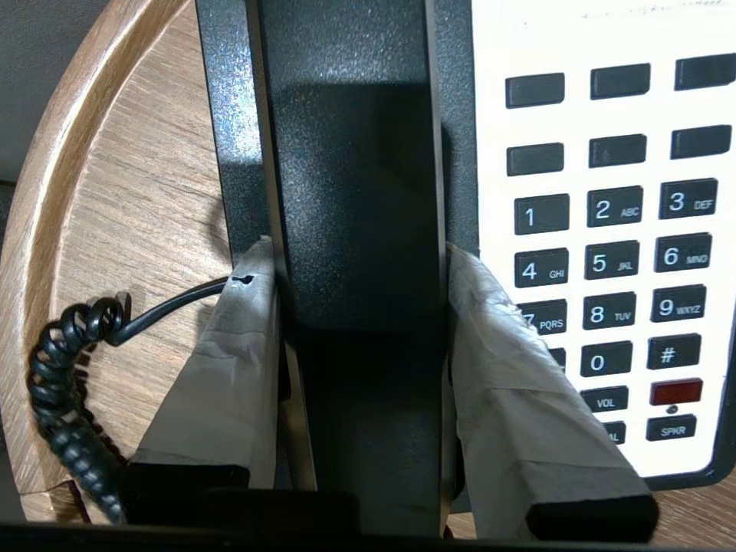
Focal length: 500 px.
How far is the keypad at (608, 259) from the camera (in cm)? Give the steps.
Real size ≈ 1.5 cm
Endpoints: (585, 262), (638, 257)
Size in pixels = √((638 - 585)² + (262 - 257)²) = 53 px
Distance = focal length × real size / size in pixels = 500 × 1.5 / 53 = 14.2 cm
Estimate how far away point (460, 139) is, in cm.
14.0
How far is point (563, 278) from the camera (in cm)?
14.7
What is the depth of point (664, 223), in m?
0.141
